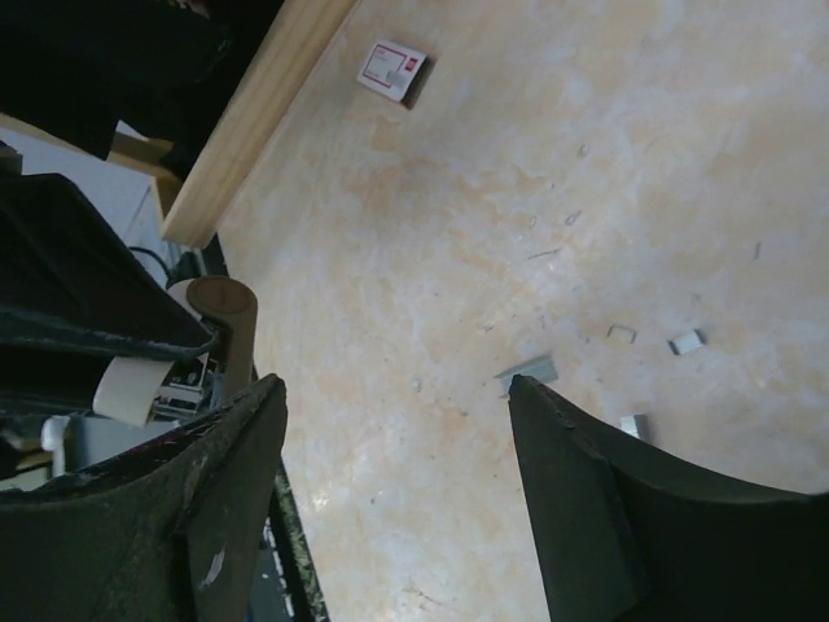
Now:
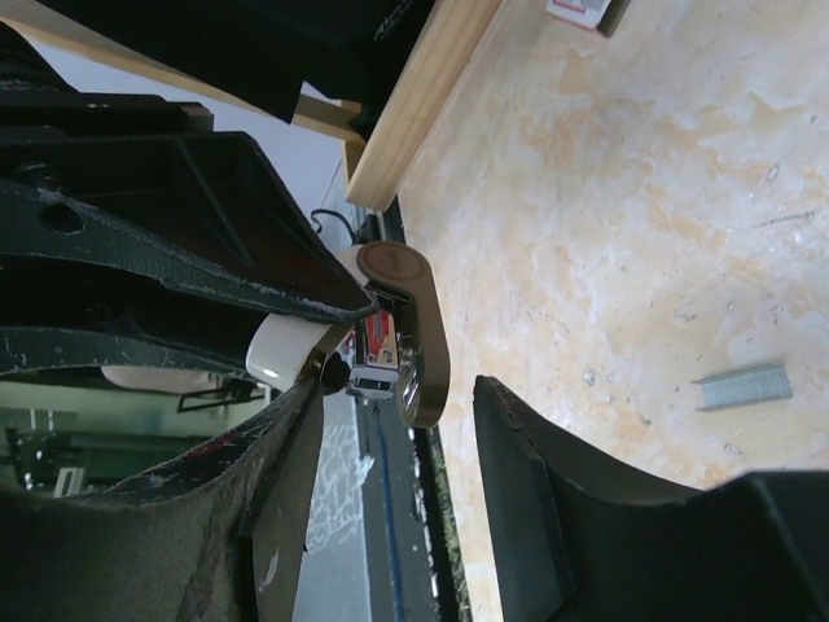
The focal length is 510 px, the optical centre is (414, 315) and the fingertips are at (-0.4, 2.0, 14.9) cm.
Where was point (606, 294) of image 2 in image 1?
[424, 316]
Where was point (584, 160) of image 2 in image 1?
[398, 206]
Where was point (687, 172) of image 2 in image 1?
[477, 220]
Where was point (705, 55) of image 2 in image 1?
[481, 133]
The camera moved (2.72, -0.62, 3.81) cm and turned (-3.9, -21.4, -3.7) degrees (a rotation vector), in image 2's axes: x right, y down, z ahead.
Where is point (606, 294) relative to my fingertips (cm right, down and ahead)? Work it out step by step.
Same point in image 1: (424, 316)
Lens distortion: small
Corrected for the turn = (424, 316) rotated by (3.9, 21.4, 3.7) degrees = (627, 287)
Disparity in x = 627 - 606 = 21 px
Pixels from centre = 627 - 414 = 213 px
Depth = (focal length × move right - pixels from centre × move ahead) / disparity = (510 × 2.72 - 213 × 3.81) / 21 = (1387.2 - 811.53) / 21 = 575.67 / 21 = 27.4 cm
Right of the camera = (x - centre x) × depth / focal length = (606 - 414) × 27.4 / 510 = 10.3 cm
Down from the camera = (y - centre y) × depth / focal length = (294 - 315) × 27.4 / 510 = -1.1 cm
Offset = (right, down, depth) - fingertips = (10.3, -1.1, 27.4) - (-0.4, 2.0, 14.9) = (10.7, -3.1, 12.5) cm
Between the fingers? no
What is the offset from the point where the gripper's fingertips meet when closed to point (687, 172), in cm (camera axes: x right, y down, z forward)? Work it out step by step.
Same point in image 1: (477, 220)
Lens distortion: small, but the point shifts too little to triangulate reliably
Depth by eye ≈ 24.6 cm
Right of the camera ≈ 13.3 cm
Down from the camera ≈ -7.0 cm
Offset = (right, down, depth) - fingertips = (13.3, -7.0, 24.6) - (-0.4, 2.0, 14.9) = (13.7, -9.0, 9.7) cm
Between the fingers? no
